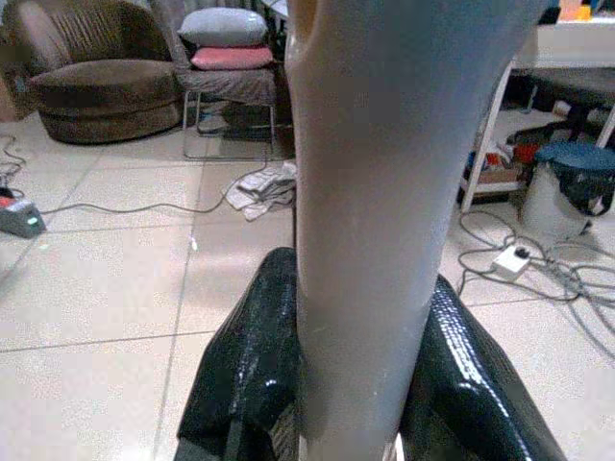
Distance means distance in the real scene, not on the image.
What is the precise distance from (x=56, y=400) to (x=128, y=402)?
0.496 ft

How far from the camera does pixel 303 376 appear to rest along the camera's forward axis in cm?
6.7

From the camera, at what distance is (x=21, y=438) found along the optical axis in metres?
0.75

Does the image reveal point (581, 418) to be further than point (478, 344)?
Yes

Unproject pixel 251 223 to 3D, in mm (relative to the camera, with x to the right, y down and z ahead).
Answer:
(-205, -30, 1353)

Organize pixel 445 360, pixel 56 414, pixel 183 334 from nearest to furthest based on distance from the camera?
1. pixel 445 360
2. pixel 56 414
3. pixel 183 334

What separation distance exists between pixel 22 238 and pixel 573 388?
159.8 centimetres

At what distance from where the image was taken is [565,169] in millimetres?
1169

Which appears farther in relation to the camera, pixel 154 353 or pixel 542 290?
pixel 542 290

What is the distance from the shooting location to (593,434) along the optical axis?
77.7 centimetres

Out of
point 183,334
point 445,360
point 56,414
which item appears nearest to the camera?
point 445,360

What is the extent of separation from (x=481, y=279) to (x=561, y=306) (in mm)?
210

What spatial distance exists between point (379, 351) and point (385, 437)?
0.075 feet

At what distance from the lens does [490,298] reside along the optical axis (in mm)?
1075

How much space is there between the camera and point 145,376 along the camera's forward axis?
86.3 centimetres

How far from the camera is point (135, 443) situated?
752mm

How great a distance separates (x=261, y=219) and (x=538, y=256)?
91.3 cm

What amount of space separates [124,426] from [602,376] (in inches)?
41.00

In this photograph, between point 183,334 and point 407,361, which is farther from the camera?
point 183,334

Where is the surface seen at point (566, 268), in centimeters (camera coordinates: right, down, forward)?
(78.0, 11.0, 117.7)

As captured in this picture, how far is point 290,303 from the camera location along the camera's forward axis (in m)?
0.07

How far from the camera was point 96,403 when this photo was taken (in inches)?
31.87

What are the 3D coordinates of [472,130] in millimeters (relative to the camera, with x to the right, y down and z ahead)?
(25, -16, 61)
